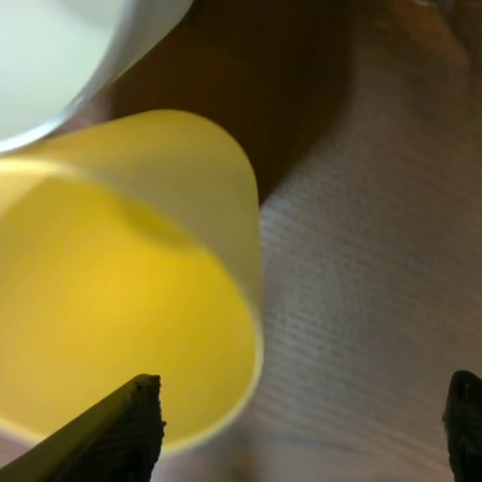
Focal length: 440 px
Should the end effector go left or right so it's aligned with the yellow cup at 66,273?
A. left
B. right
Answer: A.
Moving forward 0.06 m along where it's aimed, does the hand stay short of the yellow cup at 66,273?
A. No
B. Yes
Answer: A.
